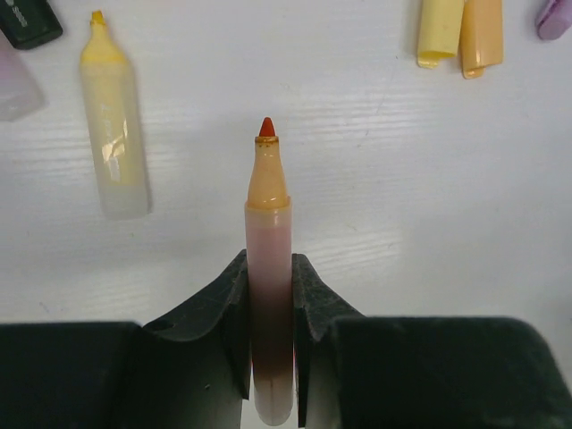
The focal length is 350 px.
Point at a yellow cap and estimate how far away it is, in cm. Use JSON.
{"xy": [441, 15], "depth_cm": 19.8}
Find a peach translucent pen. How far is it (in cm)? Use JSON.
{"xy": [266, 207], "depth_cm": 9.9}
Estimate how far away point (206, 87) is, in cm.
19.3
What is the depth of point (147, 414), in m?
0.041
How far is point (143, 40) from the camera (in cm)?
18.2
